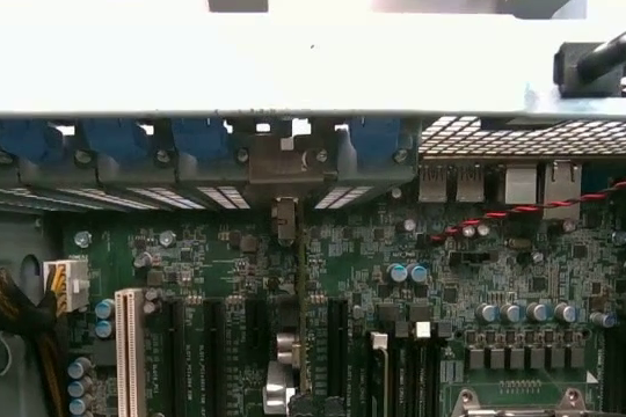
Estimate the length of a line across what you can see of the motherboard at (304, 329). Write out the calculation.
Physical span ≈ 27.3 cm
Endpoints: (70, 324), (604, 336)
Span in pixels = √((604 − 70)² + (336 − 324)²) = 534 px
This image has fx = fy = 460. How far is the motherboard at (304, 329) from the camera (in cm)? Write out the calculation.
Distance from the camera = focal length × physical span ÷ span in pixels = 460 × 27.3 ÷ 534 = 23.5 cm
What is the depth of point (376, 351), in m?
0.216
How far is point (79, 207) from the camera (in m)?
0.198
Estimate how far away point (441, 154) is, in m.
0.191
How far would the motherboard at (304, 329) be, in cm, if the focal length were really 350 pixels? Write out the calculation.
Distance from the camera = focal length × physical span ÷ span in pixels = 350 × 27.3 ÷ 534 = 17.9 cm
